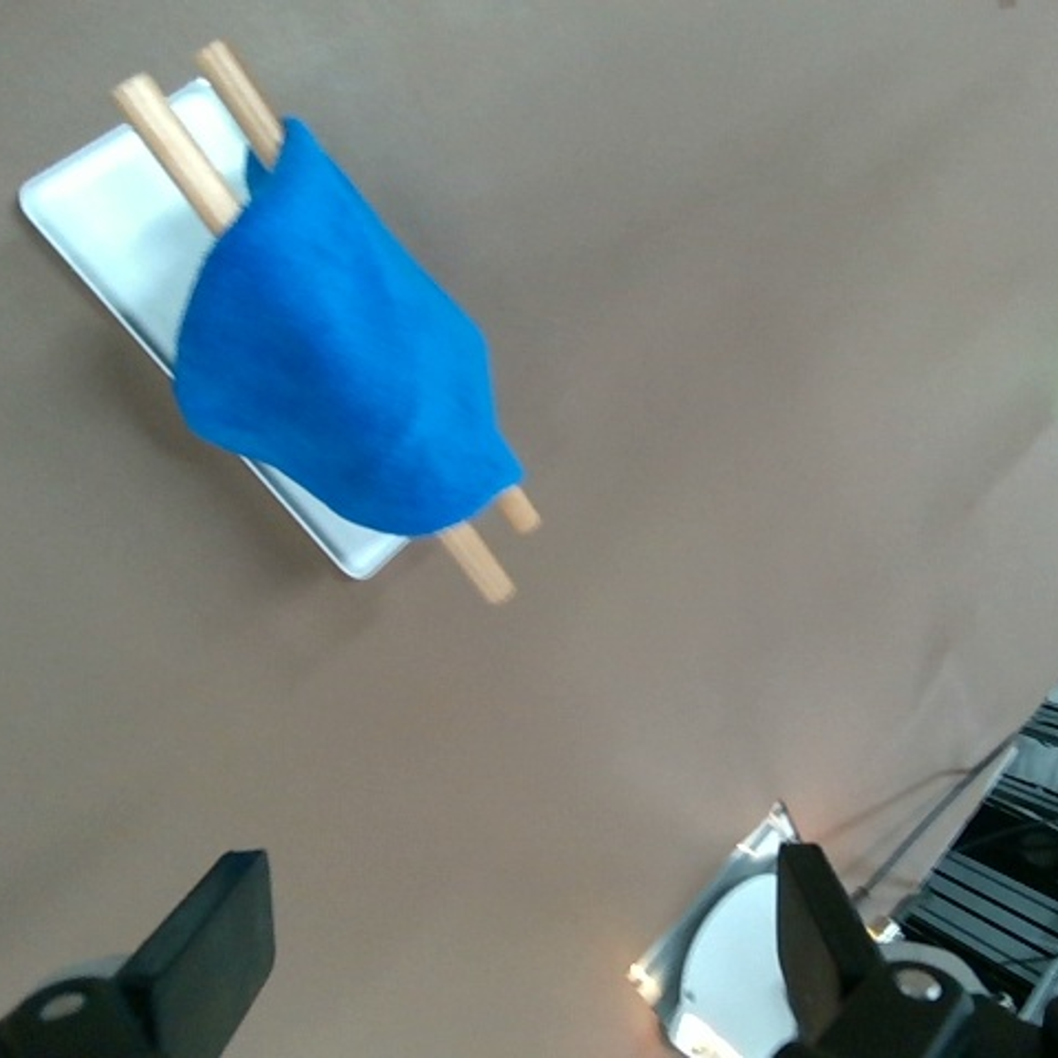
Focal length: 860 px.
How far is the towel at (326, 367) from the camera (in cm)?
32.7
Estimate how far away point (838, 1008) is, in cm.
11.2
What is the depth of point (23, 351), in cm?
38.2
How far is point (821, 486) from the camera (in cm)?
71.1
